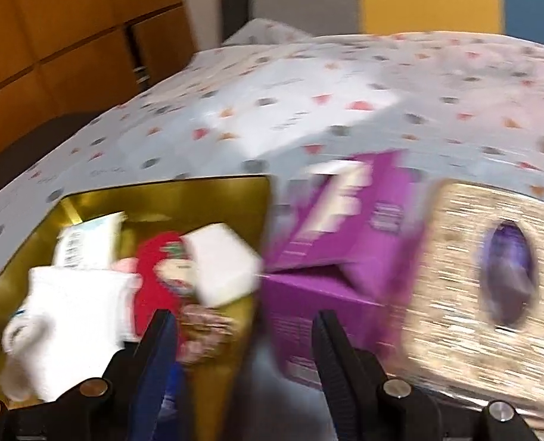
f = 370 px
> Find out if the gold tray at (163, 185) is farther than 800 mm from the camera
no
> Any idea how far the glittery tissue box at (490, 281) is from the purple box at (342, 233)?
about 90 mm
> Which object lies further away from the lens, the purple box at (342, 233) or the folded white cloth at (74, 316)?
the folded white cloth
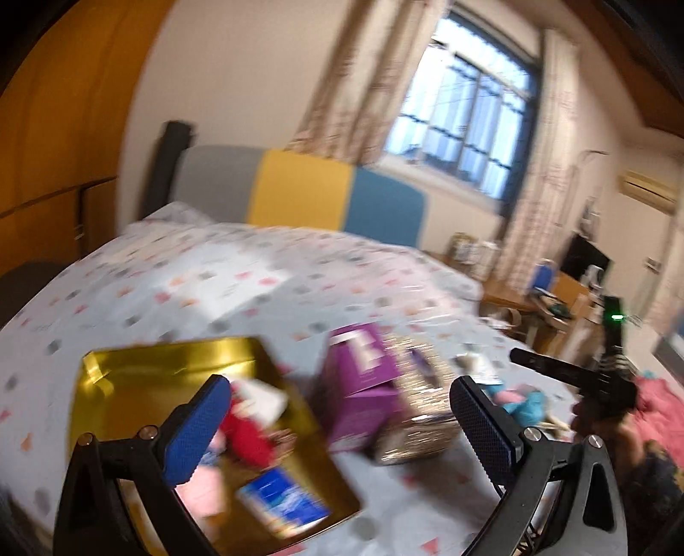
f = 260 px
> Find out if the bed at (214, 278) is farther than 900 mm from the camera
no
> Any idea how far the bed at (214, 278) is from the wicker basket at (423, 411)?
about 501 mm
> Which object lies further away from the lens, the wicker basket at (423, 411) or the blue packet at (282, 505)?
the wicker basket
